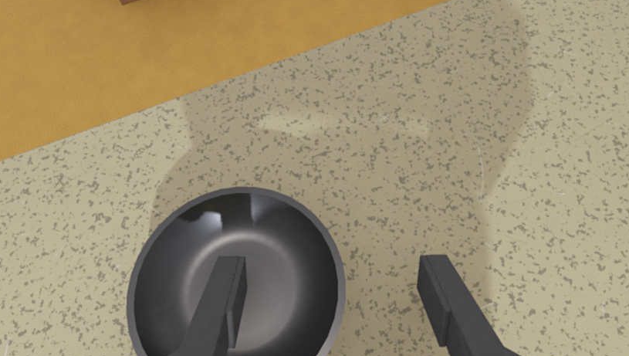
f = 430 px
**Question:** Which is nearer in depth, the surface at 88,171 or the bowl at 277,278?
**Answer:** the bowl at 277,278

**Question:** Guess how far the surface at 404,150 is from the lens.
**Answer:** 0.21 meters

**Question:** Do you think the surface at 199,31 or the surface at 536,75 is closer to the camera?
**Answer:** the surface at 536,75

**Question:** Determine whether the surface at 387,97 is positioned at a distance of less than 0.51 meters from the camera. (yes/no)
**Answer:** yes

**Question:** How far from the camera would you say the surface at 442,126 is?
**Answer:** 0.22 meters

